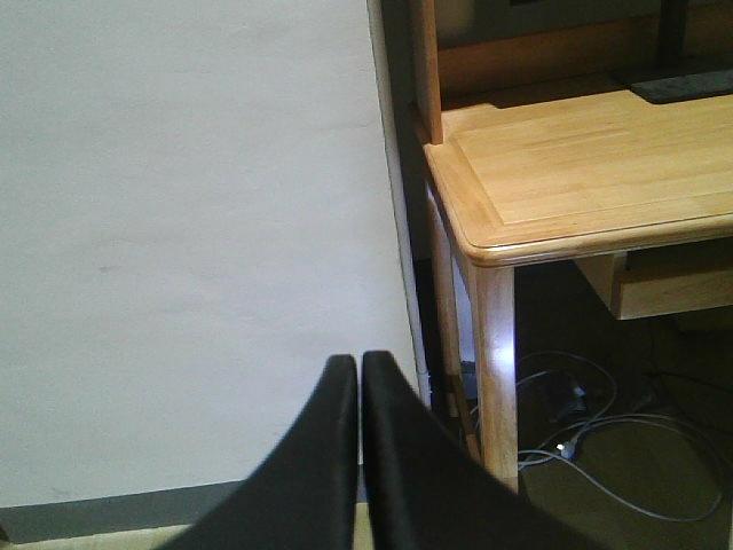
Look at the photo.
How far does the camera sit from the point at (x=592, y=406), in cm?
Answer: 131.6
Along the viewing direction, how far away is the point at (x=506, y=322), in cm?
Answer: 60.3
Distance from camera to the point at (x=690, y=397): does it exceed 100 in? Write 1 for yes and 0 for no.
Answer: 0
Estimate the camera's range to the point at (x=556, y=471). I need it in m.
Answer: 1.189
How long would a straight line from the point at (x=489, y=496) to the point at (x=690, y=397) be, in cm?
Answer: 147.1
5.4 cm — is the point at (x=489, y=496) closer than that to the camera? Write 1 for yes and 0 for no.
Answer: 0
